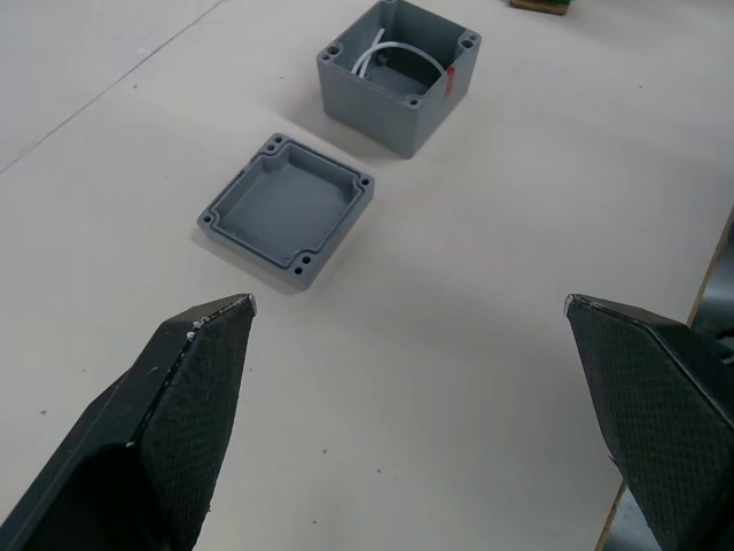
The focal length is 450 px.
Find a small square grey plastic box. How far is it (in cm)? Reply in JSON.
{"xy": [401, 100], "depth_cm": 25.9}
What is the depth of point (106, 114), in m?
0.313
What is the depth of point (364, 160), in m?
0.289
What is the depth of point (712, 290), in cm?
24.6
